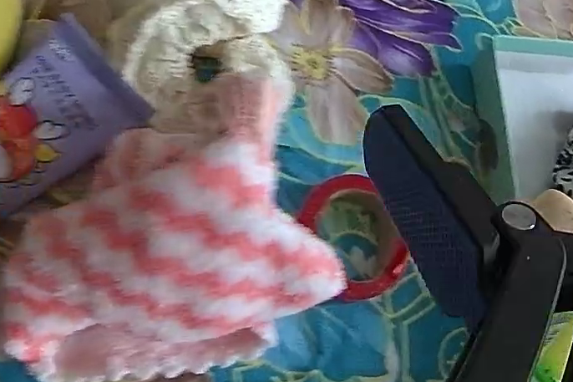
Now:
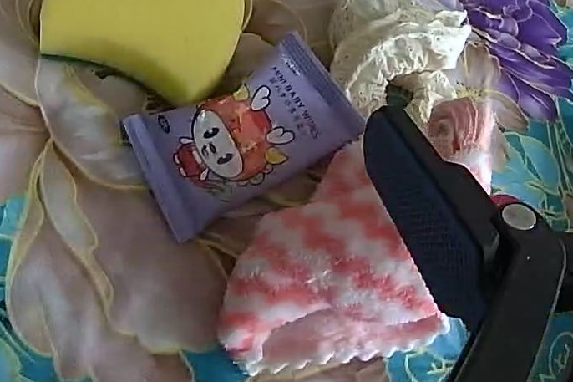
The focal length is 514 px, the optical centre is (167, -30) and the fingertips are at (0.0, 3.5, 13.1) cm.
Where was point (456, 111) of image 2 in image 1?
[222, 86]
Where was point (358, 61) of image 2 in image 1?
[133, 38]
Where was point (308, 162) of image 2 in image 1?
[88, 155]
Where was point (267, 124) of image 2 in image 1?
[33, 119]
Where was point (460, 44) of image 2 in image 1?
[275, 2]
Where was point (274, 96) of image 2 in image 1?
[38, 88]
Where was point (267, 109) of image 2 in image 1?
[31, 103]
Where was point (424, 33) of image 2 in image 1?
out of view
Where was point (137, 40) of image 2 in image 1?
out of view
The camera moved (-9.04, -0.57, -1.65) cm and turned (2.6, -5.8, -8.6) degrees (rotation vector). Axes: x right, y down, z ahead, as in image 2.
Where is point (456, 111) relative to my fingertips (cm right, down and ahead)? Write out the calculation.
Match in image 1: (222, 86)
Lens distortion: too large to triangulate
Depth ~ 18.4 cm
Right of the camera ~ 12.1 cm
Down from the camera ~ 5.9 cm
Offset = (right, down, depth) - fingertips = (12.1, 5.9, 18.4) - (0.0, 3.5, 13.1) = (12.1, 2.4, 5.3) cm
Would the fingertips close on that exact spot? no
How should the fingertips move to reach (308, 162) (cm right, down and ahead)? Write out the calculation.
Match in image 1: (88, 155)
Lens distortion: too large to triangulate
Depth ~ 21.9 cm
Right of the camera ~ 6.5 cm
Down from the camera ~ 8.9 cm
Offset = (right, down, depth) - fingertips = (6.5, 8.9, 21.9) - (0.0, 3.5, 13.1) = (6.5, 5.4, 8.8) cm
Would the fingertips close on that exact spot? no
